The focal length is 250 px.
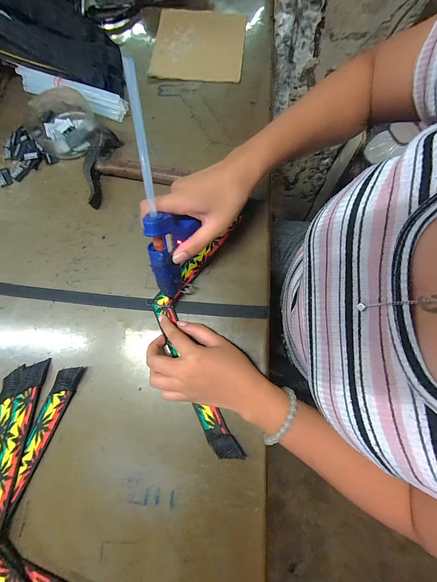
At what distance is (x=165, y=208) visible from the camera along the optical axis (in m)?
0.244

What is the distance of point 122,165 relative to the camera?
1.188 ft

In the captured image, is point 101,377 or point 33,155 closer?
point 101,377

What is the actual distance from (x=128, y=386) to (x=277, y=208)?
2.468ft

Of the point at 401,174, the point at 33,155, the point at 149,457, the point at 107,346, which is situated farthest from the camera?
the point at 33,155

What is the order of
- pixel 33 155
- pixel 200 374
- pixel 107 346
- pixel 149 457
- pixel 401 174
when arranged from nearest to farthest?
pixel 401 174 < pixel 200 374 < pixel 149 457 < pixel 107 346 < pixel 33 155

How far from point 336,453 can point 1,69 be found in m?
0.734

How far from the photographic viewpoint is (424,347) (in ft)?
0.489

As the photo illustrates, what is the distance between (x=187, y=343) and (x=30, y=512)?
0.851 feet

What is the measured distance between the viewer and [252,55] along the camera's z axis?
0.429m

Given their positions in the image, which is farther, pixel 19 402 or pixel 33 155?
pixel 33 155

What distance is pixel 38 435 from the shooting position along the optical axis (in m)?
0.293

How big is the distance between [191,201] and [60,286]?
23.1 cm

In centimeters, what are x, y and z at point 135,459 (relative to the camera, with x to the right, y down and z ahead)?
(-9.7, 19.8, 28.9)

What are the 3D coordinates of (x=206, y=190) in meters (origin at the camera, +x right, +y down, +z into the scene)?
(-0.012, -0.102, 0.250)

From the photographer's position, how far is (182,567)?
0.266 metres

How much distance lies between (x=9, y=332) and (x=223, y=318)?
0.286 metres

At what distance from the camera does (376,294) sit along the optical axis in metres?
0.177

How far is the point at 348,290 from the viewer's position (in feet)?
0.643

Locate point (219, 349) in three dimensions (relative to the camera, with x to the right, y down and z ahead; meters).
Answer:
(0.001, 0.066, 0.276)

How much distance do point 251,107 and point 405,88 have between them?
224mm

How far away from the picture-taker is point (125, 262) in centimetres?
34.7
